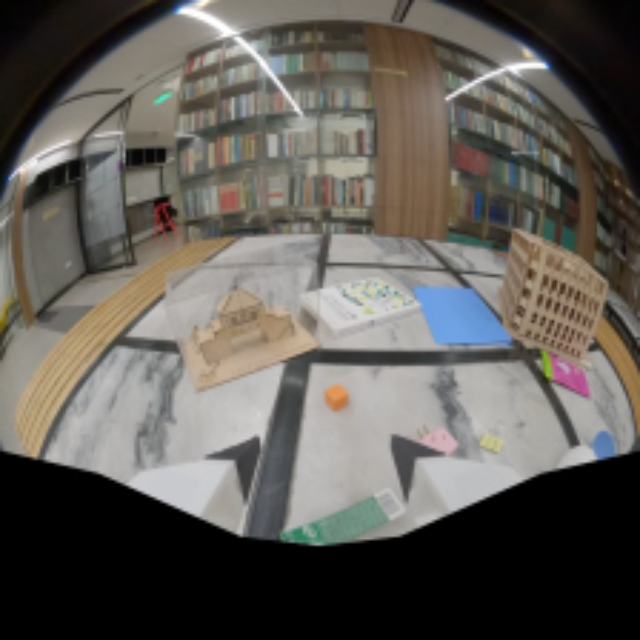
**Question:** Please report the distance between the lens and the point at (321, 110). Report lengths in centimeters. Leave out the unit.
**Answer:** 162

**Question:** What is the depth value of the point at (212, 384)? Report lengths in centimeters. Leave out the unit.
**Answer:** 44

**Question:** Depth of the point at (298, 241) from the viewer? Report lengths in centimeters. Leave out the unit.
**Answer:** 139

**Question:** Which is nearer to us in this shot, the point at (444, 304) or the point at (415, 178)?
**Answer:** point at (444, 304)

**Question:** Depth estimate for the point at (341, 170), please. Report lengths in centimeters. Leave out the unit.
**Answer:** 202

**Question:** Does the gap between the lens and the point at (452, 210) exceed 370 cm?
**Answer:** No

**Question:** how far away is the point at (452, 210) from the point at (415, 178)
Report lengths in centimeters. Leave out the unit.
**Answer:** 49

